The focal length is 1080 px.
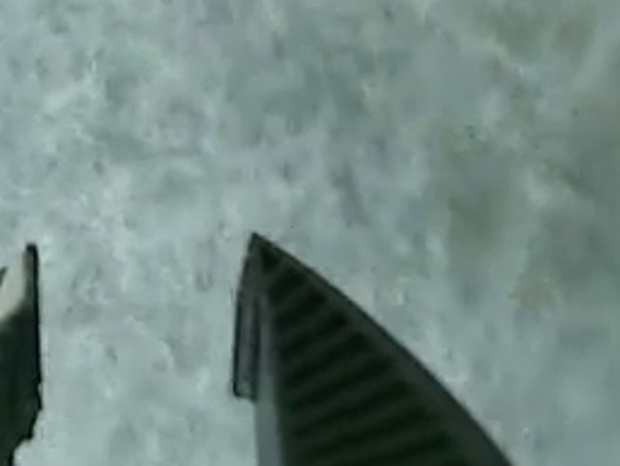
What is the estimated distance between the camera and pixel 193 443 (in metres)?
0.18

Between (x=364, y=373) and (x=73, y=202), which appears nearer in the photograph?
(x=364, y=373)

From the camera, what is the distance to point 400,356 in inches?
4.50

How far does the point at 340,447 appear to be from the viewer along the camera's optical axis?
0.10 m

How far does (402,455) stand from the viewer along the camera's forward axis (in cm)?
10.2

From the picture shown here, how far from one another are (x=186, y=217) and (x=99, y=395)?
1.32 inches

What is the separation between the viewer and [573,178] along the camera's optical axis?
6.76 inches

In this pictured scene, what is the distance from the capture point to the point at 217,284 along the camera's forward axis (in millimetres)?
177

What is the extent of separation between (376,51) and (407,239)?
30mm

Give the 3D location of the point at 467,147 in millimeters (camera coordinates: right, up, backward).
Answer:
(24, 13, -172)

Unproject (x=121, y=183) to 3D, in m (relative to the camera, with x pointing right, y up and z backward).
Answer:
(-0.031, 0.008, -0.175)

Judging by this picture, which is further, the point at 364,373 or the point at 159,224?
the point at 159,224

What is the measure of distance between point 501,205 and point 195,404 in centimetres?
5.8

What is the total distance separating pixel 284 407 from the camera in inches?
4.29

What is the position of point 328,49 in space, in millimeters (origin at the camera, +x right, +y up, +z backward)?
(3, 29, -170)

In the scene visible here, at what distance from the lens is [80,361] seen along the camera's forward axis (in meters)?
0.18

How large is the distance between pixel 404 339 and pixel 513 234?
0.02 m

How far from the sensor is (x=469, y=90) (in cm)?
17.0

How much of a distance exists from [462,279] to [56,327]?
2.61 inches

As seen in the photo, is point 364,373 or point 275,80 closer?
point 364,373
